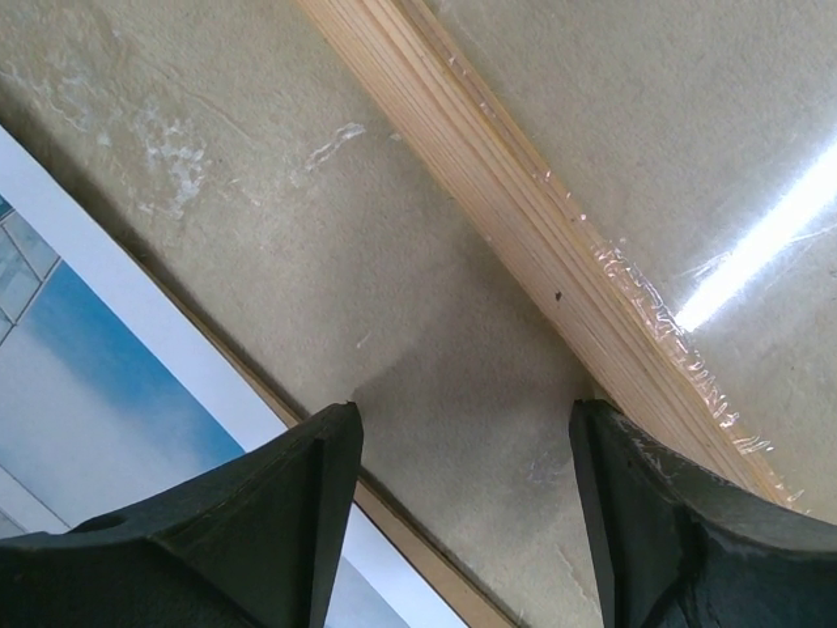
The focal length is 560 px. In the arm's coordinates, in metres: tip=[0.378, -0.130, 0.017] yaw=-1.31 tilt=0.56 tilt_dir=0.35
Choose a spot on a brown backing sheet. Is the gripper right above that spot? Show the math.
Brown backing sheet: at (395, 522)
Where the gripper would land: (470, 409)
Error right in the picture ≈ -0.022 m
Error up in the picture ≈ -0.036 m
Picture right, in the arm's axes = (cos(yaw), sin(yaw)) = (cos(-1.31), sin(-1.31)) = (0.258, -0.966)
Picture up, in the arm's axes = (-sin(yaw), cos(yaw)) = (0.966, 0.258)
Move = error right × picture right + error up × picture up = -0.022 × (0.258, -0.966) + (-0.036) × (0.966, 0.258) = (-0.040, 0.012) m
Target = tip + move = (0.378, -0.130) + (-0.040, 0.012) = (0.338, -0.118) m
Distance to move = √((-0.040)² + 0.012²) = 0.042 m
Lined up (within 0.02 m)? 0.042 ≥ 0.02, so no
